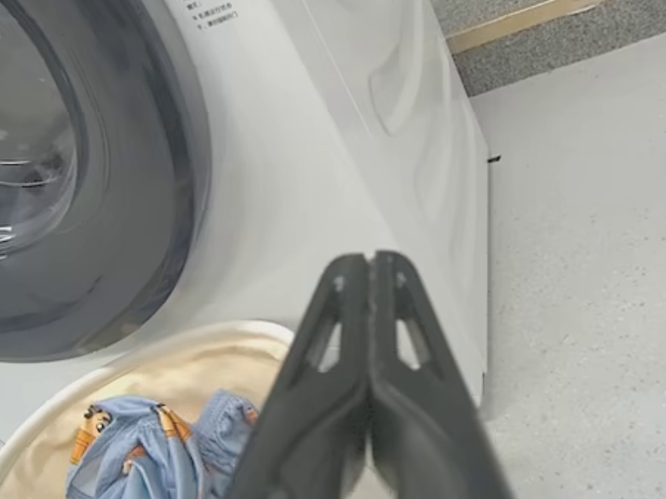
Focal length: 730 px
From the lens, pixel x=167, y=22 is about 17 inches away.
Along the camera's viewing axis, pixel x=223, y=0 is 17 inches out.
Measured point to point, pixel x=223, y=0 and pixel x=489, y=152 are 25 inches apart.
When pixel x=489, y=152 and pixel x=613, y=222 are compared by distance to the camera, the closer is pixel x=613, y=222.
